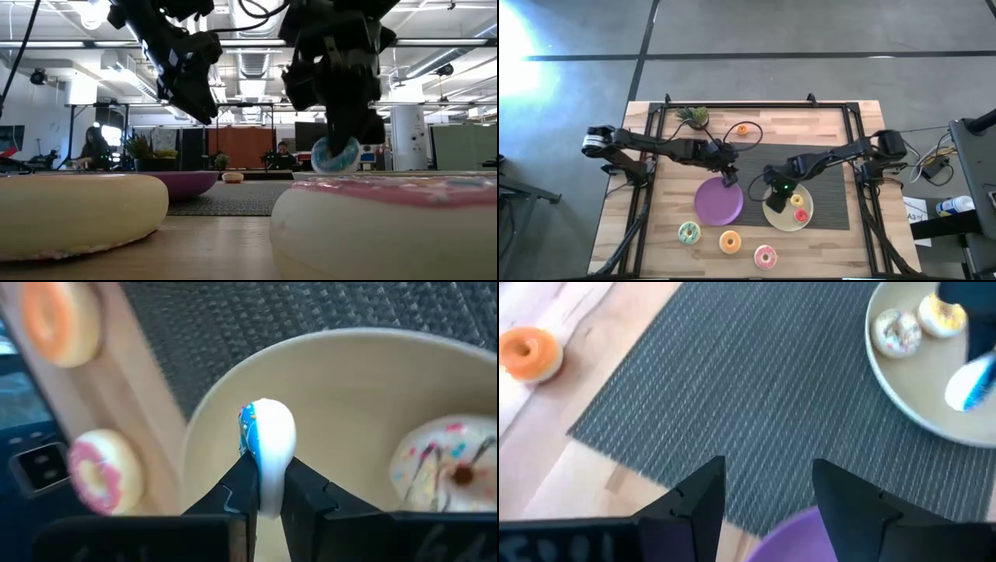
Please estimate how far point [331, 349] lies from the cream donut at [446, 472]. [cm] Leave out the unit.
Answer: 6.6
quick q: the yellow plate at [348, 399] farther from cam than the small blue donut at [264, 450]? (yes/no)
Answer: Yes.
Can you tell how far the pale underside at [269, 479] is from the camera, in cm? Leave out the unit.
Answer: 8.6
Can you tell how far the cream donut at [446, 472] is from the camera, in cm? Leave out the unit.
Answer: 9.4
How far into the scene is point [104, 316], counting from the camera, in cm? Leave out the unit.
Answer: 20.5
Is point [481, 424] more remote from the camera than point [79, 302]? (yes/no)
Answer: No.
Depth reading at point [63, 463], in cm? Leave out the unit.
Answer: 27.2
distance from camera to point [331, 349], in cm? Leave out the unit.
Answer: 11.2
